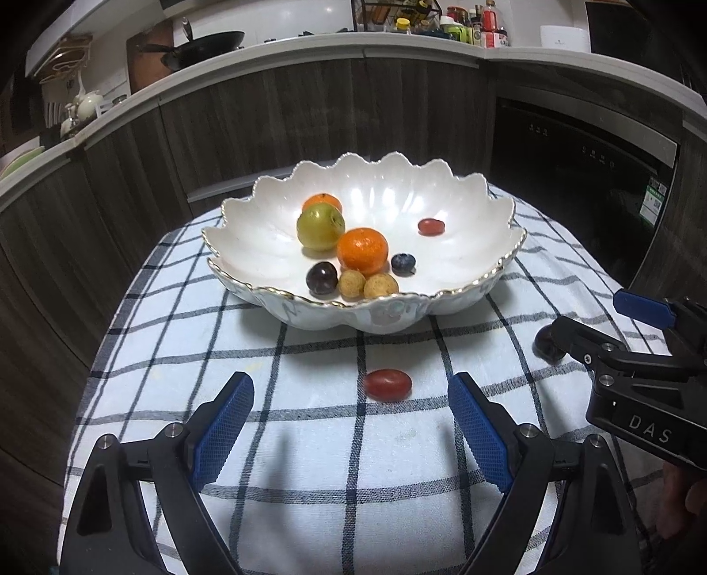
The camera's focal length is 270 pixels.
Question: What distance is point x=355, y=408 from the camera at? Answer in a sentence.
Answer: Measured from the camera, point x=355, y=408 is 15.9 cm away.

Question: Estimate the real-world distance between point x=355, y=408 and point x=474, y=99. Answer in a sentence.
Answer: The actual distance between point x=355, y=408 and point x=474, y=99 is close to 89.8 cm.

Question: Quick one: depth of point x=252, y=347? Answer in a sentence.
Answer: The range from the camera to point x=252, y=347 is 19.9 cm.

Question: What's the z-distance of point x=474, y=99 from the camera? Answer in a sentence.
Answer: Looking through the camera, point x=474, y=99 is about 59.7 cm away.

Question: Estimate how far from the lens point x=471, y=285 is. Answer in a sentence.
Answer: The camera is separated from point x=471, y=285 by 13.7 cm.

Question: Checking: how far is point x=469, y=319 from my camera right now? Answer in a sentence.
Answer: The distance between the camera and point x=469, y=319 comes out to 20.2 cm.

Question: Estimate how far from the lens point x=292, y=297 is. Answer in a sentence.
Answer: Point x=292, y=297 appears at a camera distance of 13.5 cm.

